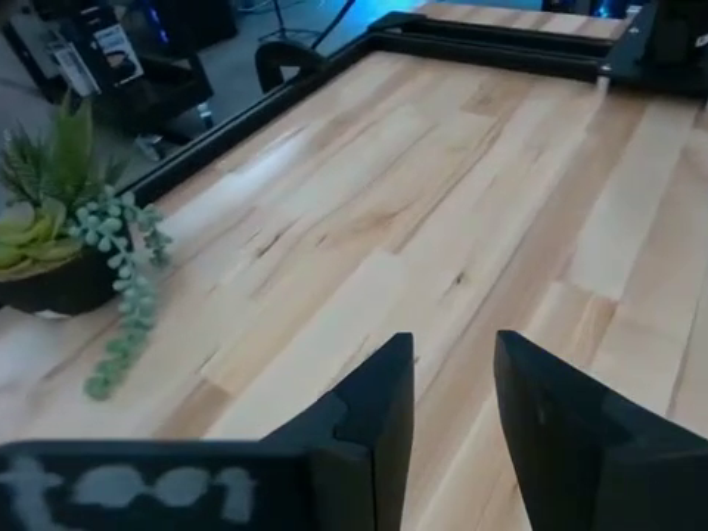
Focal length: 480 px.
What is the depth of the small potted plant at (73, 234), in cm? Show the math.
True size ≈ 14.0 cm
Edge pixels: (0, 165), (156, 313)
Size in pixels = √((156 − 0)² + (313 − 165)²) = 215 px
Distance = focal length × true size / size in pixels = 480 × 14.0 / 215 = 31.3 cm
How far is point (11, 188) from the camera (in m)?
0.32
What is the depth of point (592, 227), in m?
0.36
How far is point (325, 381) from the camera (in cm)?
29.2
